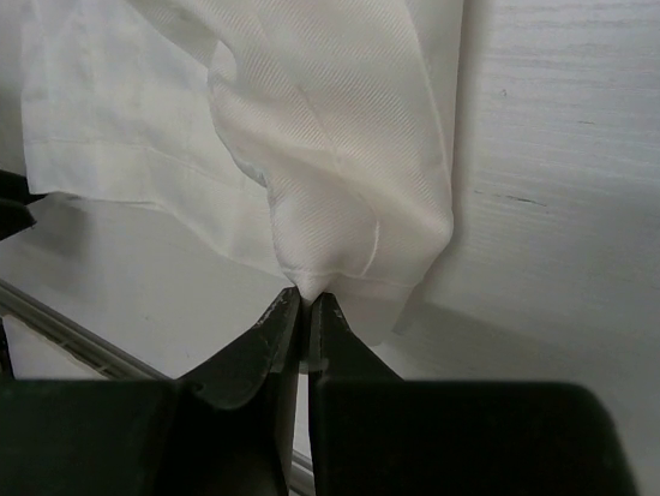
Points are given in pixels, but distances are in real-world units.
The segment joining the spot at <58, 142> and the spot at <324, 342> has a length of 27.0 centimeters.
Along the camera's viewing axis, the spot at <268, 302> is 23.5 centimeters out.
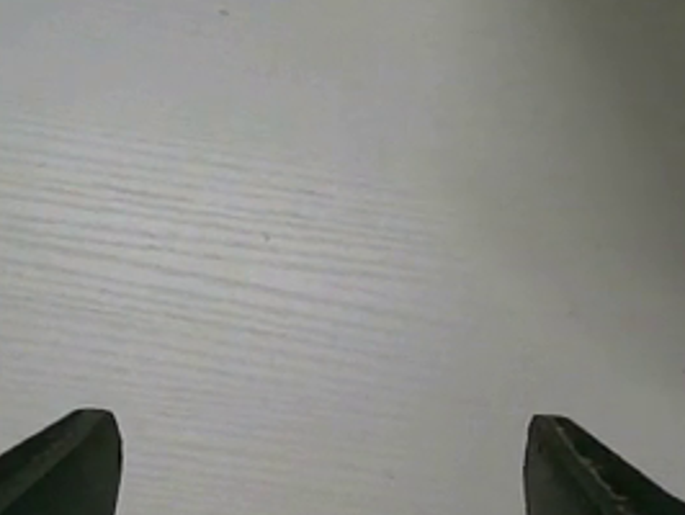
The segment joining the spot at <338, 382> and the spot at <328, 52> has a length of 12.1 centimeters.
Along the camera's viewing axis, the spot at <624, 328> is 38.4 centimeters out.
